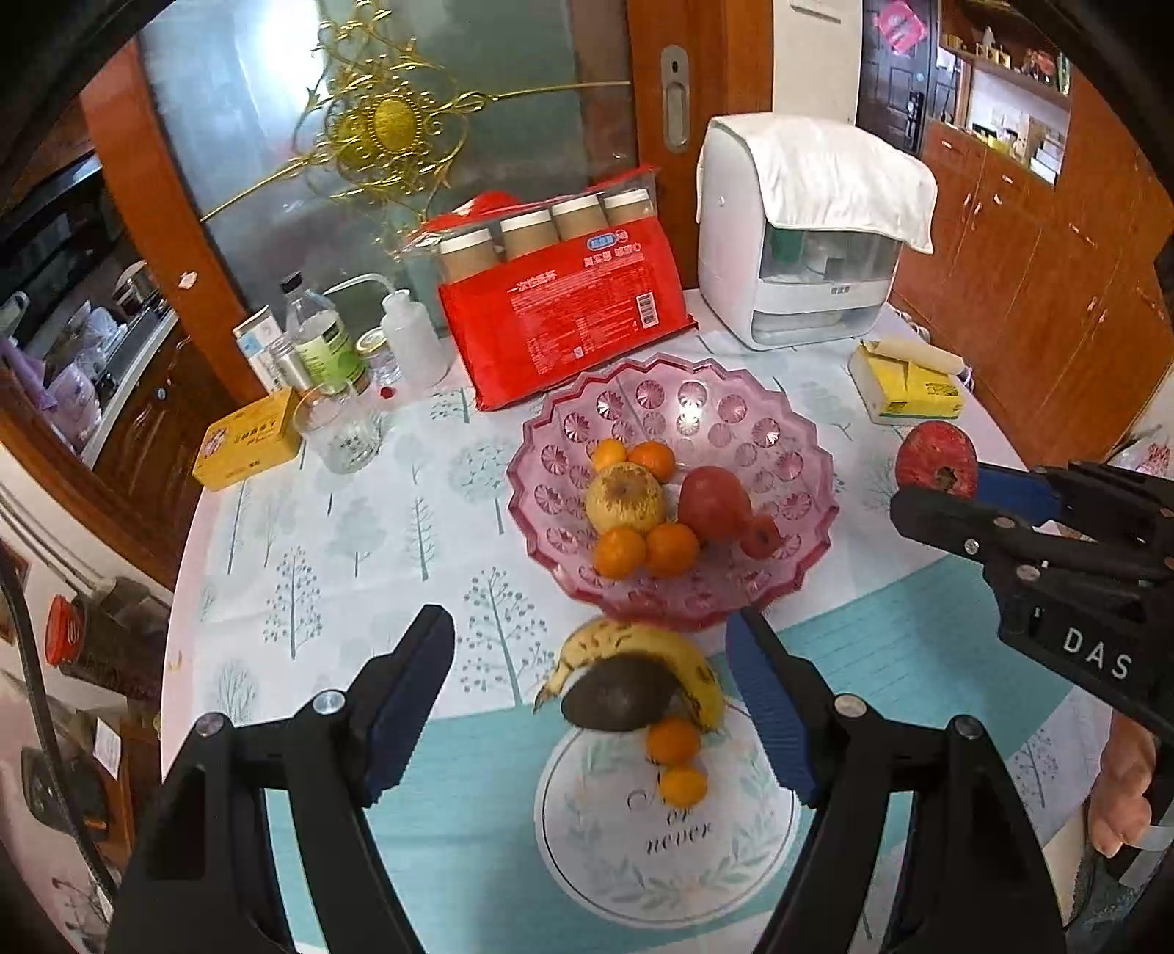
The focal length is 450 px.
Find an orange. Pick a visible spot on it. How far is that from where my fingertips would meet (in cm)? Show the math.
Where the fingertips would meet: pixel (583, 615), depth ≈ 13.1 cm
Orange: pixel (674, 548), depth ≈ 34.3 cm
Forward = object depth - fingertip depth = 34.3 - 13.1 = 21.2 cm
Right of the fingertips ≈ 7.0 cm
Down from the fingertips ≈ 0.5 cm
Distance = √(forward² + right² + down²) = √(21.2² + 7.0² + 0.5²) = 22.3 cm
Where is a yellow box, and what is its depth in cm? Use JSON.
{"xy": [254, 439], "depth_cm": 47.9}
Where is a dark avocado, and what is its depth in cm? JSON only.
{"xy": [625, 693], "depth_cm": 28.7}
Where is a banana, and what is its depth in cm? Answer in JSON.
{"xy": [596, 641], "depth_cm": 33.1}
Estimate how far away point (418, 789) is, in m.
0.294
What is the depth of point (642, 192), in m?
0.440
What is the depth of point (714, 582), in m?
0.344
